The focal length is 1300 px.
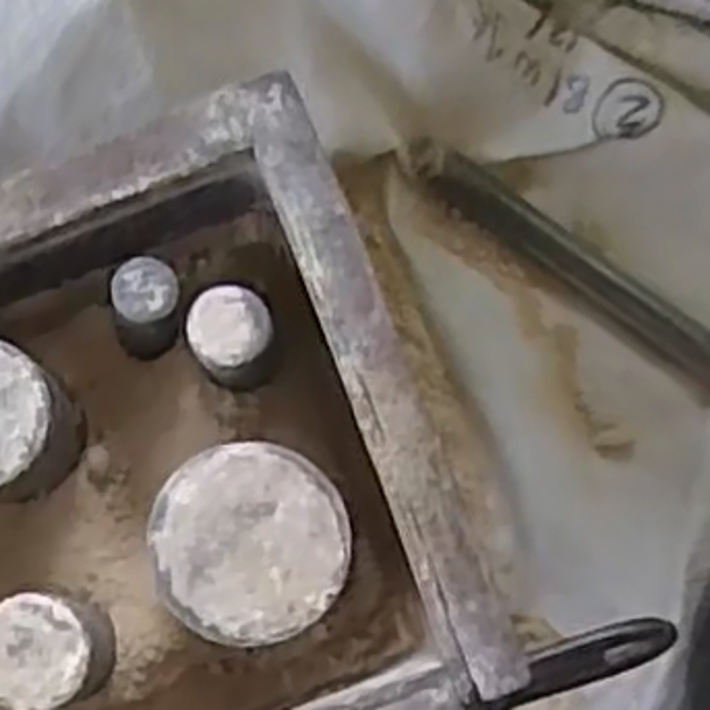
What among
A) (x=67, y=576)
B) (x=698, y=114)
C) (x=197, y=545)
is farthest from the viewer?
(x=698, y=114)

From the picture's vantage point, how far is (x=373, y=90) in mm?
598

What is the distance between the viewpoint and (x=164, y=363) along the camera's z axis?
535 mm

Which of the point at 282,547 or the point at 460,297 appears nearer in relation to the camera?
the point at 282,547

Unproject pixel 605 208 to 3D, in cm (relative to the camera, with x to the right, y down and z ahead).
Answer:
(11.4, -6.7, 61.9)

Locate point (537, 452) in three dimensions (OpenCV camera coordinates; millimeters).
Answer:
(81, 44, 593)

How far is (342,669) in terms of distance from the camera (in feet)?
1.774

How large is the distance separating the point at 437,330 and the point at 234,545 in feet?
0.567

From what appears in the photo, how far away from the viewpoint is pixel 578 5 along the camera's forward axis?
0.614m

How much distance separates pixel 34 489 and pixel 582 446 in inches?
9.70

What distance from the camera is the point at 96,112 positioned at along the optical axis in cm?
55.8

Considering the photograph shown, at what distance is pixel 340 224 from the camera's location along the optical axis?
47.7cm

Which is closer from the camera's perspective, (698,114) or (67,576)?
(67,576)

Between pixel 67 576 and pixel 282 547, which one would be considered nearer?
pixel 282 547

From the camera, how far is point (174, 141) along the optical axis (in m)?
0.480

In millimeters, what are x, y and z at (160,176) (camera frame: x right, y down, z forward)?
(-72, -66, 479)

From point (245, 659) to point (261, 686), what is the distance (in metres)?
0.014

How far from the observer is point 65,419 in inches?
21.31

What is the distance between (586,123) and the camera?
0.610 meters

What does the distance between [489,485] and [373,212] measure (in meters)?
0.136

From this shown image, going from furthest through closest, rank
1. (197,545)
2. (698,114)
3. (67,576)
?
(698,114), (67,576), (197,545)

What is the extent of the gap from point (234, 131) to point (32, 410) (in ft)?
0.419

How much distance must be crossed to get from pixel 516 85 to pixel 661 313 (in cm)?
12.3
